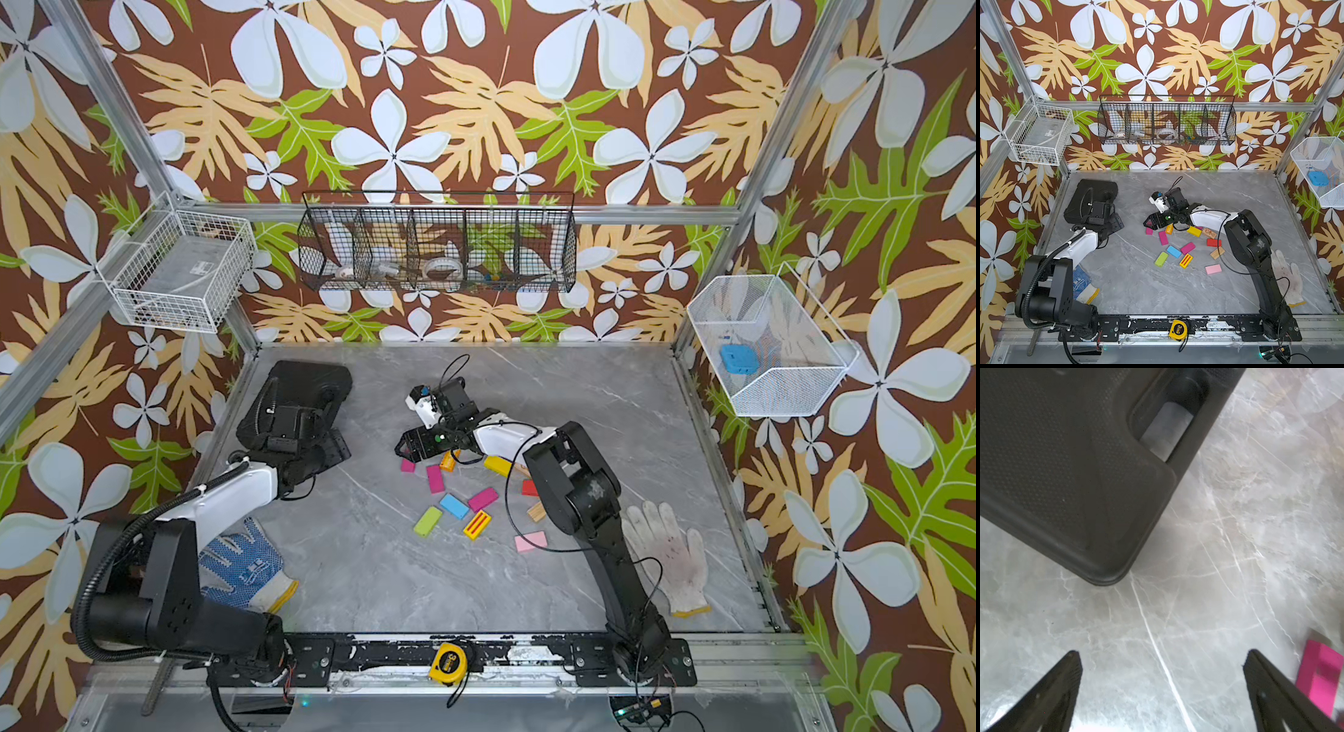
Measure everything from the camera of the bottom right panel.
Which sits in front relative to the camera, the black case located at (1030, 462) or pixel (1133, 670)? black case located at (1030, 462)
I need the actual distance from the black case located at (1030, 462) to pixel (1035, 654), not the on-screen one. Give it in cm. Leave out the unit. 11.4
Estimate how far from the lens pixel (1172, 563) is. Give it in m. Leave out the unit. 0.168
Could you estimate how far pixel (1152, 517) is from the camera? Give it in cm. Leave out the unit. 10.4
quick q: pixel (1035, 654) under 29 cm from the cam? yes
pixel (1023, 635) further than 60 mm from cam yes
